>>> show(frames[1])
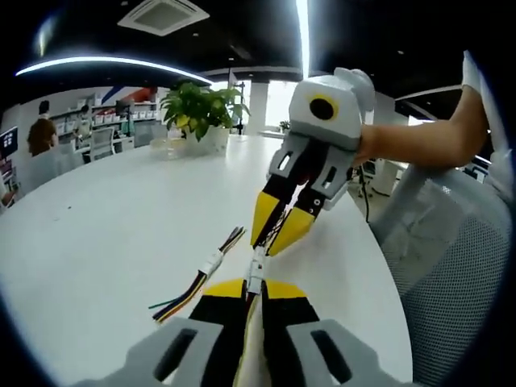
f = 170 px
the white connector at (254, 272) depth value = 12.8 cm
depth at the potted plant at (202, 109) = 57.3 cm
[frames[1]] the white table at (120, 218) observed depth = 21.5 cm
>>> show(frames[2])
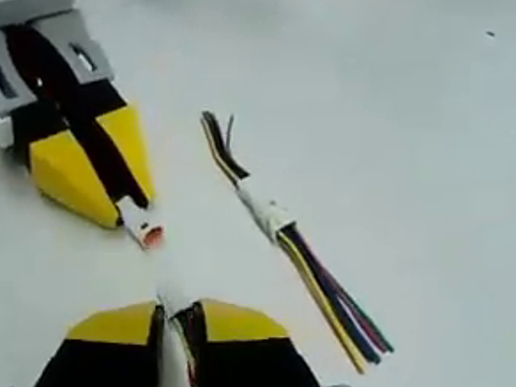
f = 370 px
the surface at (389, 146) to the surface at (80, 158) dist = 16.4 cm
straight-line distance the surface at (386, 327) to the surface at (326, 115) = 13.5 cm
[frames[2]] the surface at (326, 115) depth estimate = 22.5 cm
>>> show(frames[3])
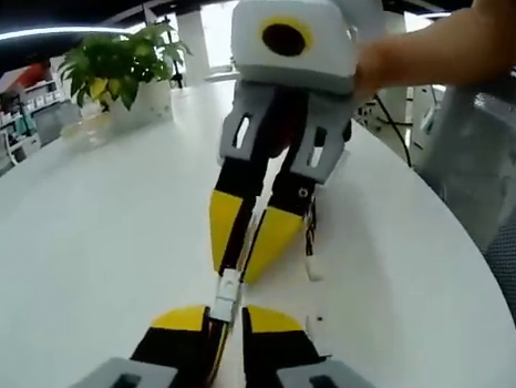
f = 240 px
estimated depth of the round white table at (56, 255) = 16.2 cm
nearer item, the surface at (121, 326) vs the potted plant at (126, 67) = The surface at (121, 326)
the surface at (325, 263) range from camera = 15.2 cm
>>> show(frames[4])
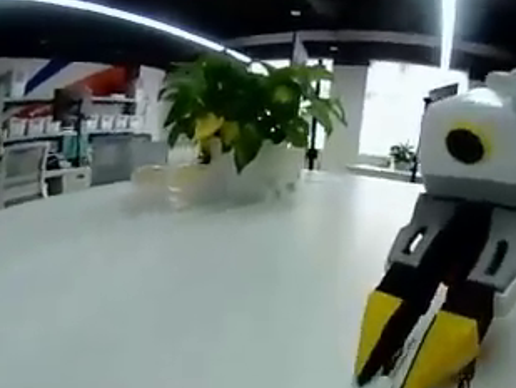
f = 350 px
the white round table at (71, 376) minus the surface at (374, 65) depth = -508.2 cm
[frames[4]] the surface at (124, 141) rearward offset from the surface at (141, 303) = 244.6 cm
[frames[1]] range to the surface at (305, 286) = 14.9 cm
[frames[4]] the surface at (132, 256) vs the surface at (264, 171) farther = The surface at (264, 171)
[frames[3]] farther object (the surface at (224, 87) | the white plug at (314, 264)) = The surface at (224, 87)
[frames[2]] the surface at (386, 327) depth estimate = 13.1 cm
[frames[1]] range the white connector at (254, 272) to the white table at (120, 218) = 24.1 cm
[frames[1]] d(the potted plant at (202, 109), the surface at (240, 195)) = 45.7 cm
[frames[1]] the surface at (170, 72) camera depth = 369.0 cm
